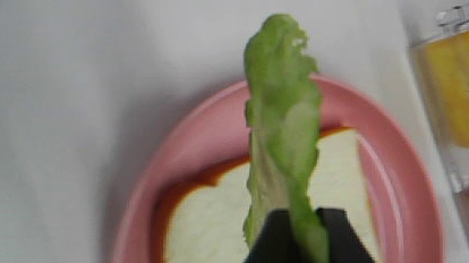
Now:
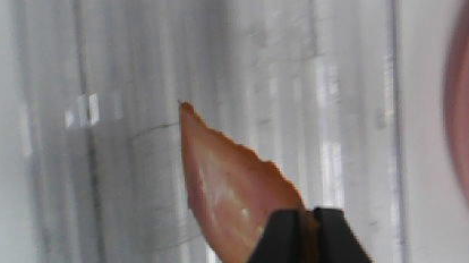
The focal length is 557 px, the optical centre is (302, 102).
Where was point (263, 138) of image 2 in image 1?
out of view
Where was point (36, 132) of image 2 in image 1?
out of view
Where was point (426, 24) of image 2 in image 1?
[76, 259]
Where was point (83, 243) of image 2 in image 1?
out of view
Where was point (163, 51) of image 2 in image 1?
out of view
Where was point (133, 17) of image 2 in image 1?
out of view
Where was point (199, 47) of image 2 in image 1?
out of view
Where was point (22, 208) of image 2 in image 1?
out of view
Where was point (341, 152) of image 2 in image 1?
out of view
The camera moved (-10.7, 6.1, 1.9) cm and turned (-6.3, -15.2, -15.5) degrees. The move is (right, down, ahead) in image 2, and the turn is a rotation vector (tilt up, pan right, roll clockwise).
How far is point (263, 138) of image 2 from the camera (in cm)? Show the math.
In image 1: out of view, so can't triangulate
Estimated depth ≈ 25.3 cm
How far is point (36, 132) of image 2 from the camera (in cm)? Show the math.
In image 1: out of view, so can't triangulate
Estimated depth ≈ 22.2 cm
